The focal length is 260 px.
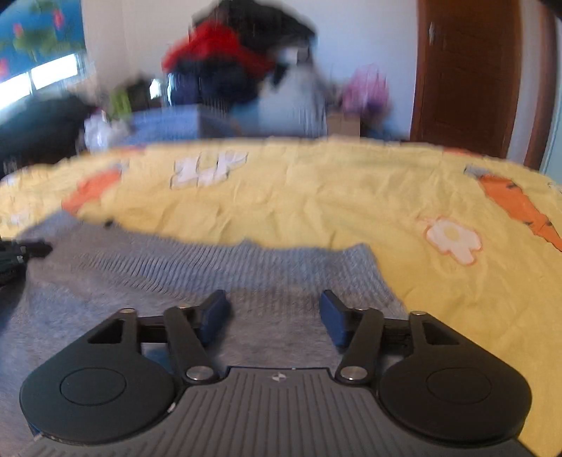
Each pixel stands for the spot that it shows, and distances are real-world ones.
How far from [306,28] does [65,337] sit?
202.0 centimetres

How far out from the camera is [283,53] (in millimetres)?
1285

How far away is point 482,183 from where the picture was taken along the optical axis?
0.26 meters

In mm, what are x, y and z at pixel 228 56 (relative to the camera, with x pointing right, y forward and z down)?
(-264, 1142, -950)

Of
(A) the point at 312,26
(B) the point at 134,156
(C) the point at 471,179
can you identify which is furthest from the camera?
(A) the point at 312,26

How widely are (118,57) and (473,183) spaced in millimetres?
2916

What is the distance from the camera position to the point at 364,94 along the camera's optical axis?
139.1 cm

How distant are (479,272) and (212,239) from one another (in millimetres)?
218

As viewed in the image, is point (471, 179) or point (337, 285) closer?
point (337, 285)

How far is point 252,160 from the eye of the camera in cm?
32.7

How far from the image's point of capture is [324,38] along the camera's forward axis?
147.4 centimetres

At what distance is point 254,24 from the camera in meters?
1.19

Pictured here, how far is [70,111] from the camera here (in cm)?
52.5

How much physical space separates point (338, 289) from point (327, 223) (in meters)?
0.09

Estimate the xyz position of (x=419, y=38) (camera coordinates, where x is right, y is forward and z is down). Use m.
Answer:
(0.985, 1.230, -1.366)

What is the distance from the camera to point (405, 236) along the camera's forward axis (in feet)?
0.64

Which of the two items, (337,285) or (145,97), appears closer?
(337,285)

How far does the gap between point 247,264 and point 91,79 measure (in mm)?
2333

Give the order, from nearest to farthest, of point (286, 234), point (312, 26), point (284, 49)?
point (286, 234) → point (284, 49) → point (312, 26)

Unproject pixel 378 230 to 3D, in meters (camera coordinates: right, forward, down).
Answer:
(0.083, 0.204, -0.004)

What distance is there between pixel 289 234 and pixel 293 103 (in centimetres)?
135.7

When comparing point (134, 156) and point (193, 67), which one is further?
point (193, 67)

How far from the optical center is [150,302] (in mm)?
136
